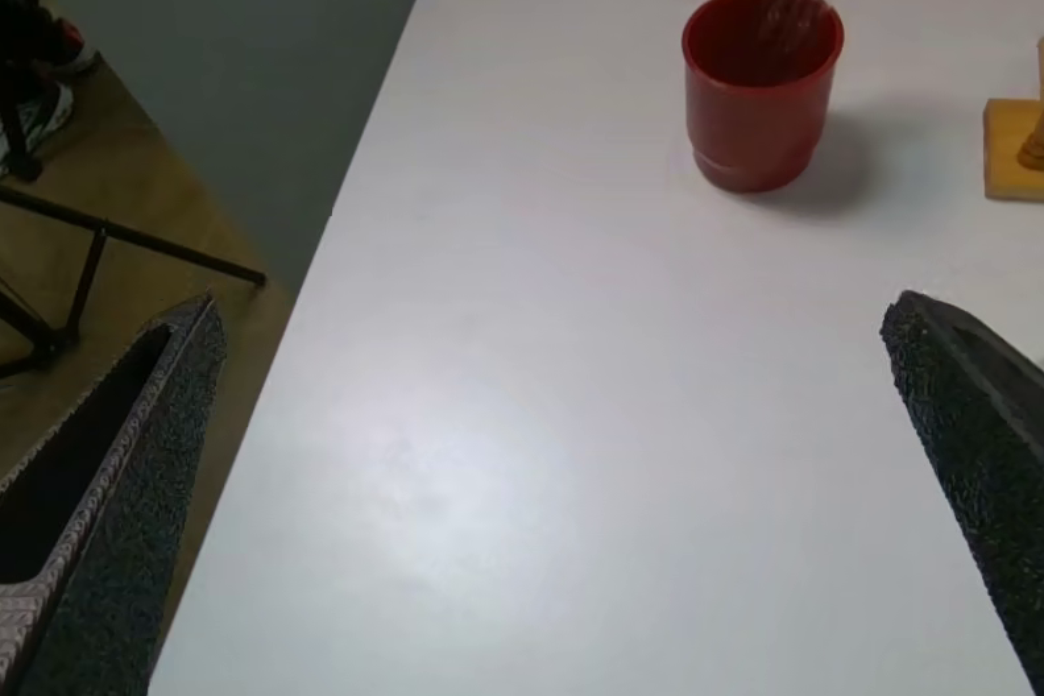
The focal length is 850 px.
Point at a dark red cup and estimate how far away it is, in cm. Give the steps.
Pixel: (767, 146)
Opposite edges: (687, 72), (827, 105)
Apparent size = √((827 − 687)² + (105 − 72)²) = 144 px
Real size ≈ 7.6 cm
Depth = focal length × real size ÷ apparent size = 850 × 7.6 ÷ 144 = 44.9 cm
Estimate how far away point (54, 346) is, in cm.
156.2
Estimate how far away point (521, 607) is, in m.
0.42
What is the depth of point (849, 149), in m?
0.51
